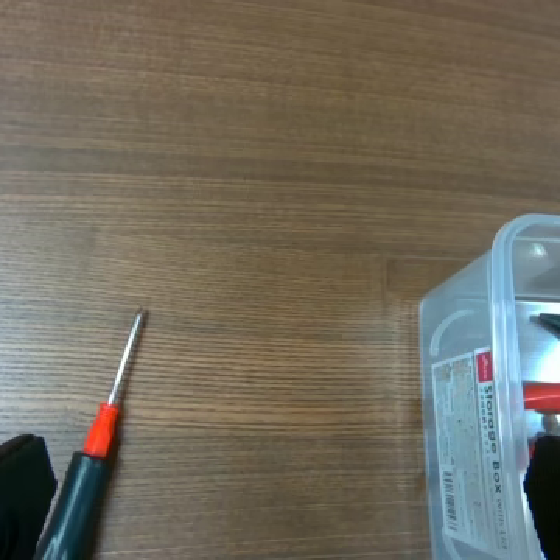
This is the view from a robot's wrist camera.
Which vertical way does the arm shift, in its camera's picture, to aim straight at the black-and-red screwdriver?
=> down
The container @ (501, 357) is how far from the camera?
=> around 7.6 in
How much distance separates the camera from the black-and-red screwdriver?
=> around 8.5 in
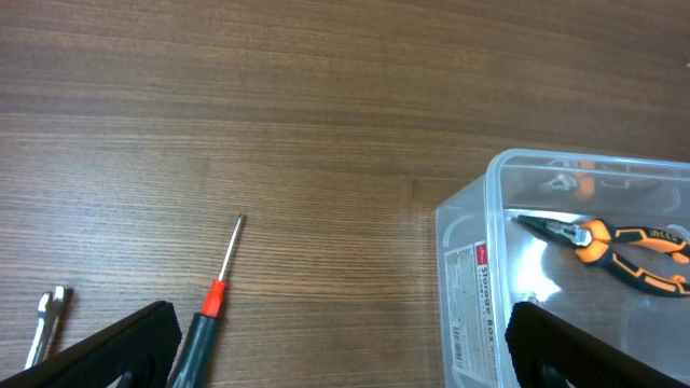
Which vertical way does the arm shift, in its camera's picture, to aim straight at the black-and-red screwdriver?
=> down
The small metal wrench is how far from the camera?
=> around 8.7 in
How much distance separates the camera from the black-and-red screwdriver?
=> around 8.5 in
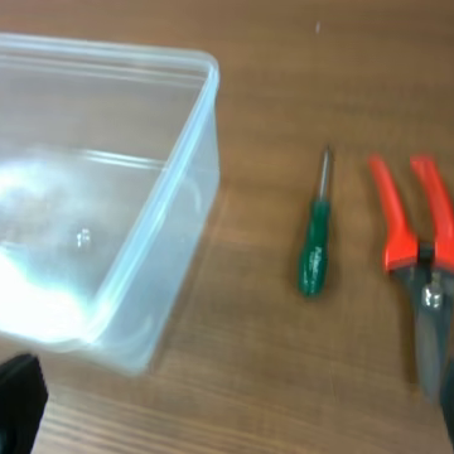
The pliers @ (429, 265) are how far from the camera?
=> around 10.0 in
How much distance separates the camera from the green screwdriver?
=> around 10.4 in
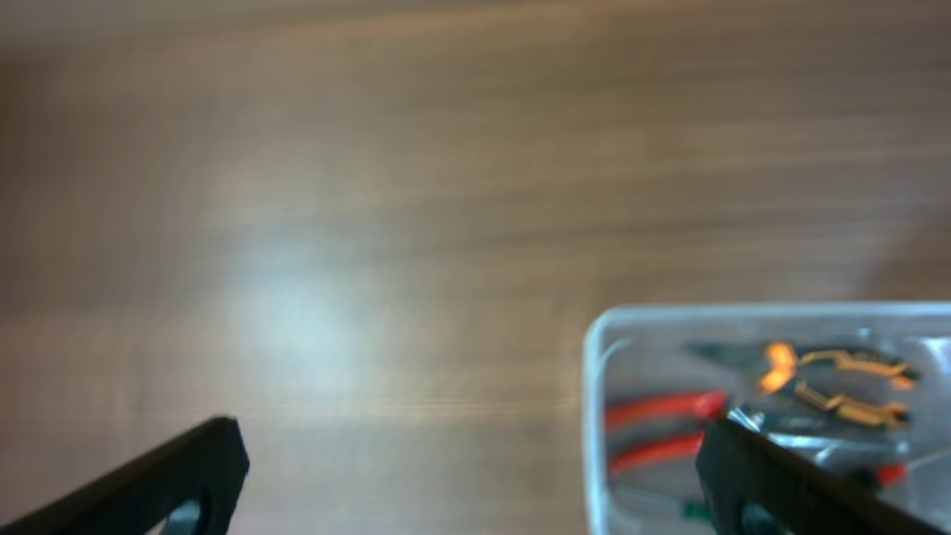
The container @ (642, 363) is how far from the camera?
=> around 15.5 in
